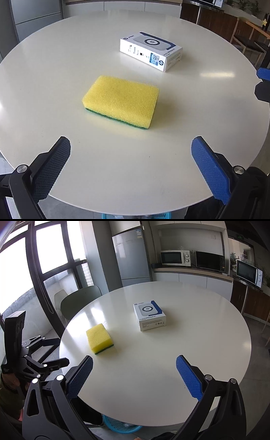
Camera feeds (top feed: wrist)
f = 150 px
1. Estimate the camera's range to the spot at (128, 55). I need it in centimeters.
About 31.2 cm.
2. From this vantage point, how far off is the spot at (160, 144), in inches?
About 7.0 in.
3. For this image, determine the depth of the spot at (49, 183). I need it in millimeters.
About 74 mm.
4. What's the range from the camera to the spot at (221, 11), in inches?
About 47.3 in.
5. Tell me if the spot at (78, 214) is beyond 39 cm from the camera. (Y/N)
Y.
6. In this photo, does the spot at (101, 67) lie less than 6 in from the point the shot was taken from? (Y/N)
N.
